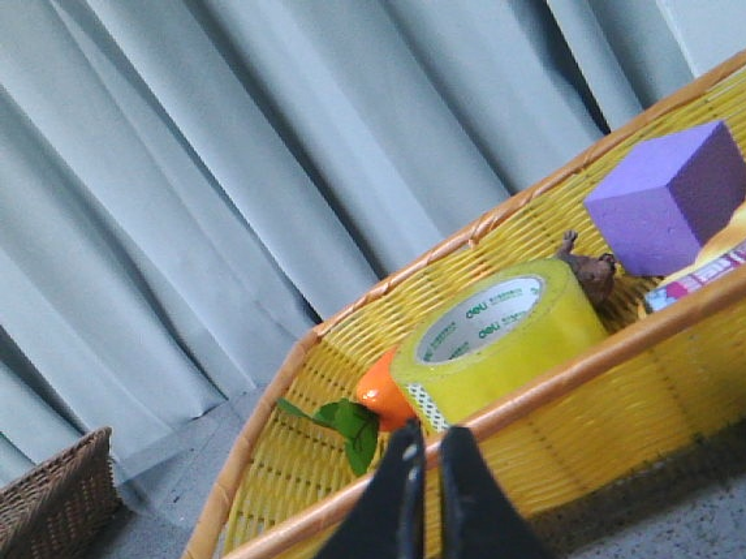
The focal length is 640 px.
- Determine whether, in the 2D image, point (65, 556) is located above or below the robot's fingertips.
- Point (65, 556) appears below the robot's fingertips in the 2D image.
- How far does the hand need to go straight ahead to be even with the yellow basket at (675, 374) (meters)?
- 0.09 m along the approach axis.
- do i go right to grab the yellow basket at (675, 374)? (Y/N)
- Y
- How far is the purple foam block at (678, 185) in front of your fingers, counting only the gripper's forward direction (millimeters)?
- Estimated 222 mm.
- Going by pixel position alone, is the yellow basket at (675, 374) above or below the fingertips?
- In the image, the yellow basket at (675, 374) is above the fingertips.
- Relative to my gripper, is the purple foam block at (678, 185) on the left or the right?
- Hmm, right.
